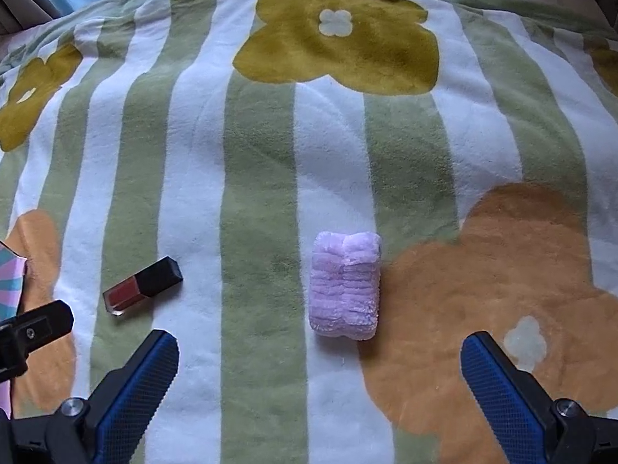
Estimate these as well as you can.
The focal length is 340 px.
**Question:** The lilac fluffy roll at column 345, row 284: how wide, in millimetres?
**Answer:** ~52mm

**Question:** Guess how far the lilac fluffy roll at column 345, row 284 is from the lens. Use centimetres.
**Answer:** ~24.2cm

